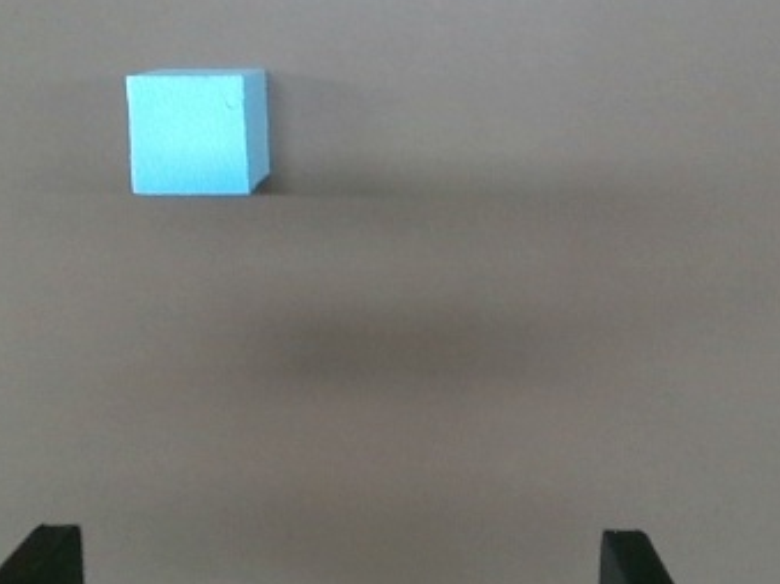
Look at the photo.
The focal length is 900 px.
the blue block seen at [196, 123] horizontal side vs hand: Left
end effector to the blue block seen at [196, 123] axial: 291 millimeters
